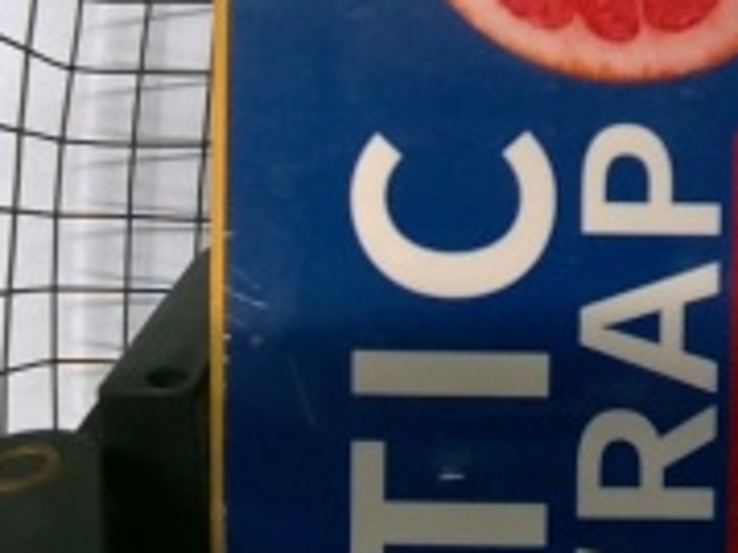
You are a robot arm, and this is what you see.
The plastic wrap box @ <587, 270> appears at a camera distance of 55 mm.
Seen from the camera, the point at <509, 204> lies at a depth of 55 mm.
From where the picture was taken, the point at <307, 423> is about 58 mm away.
In camera coordinates, the point at <6, 307> has a depth of 182 mm.
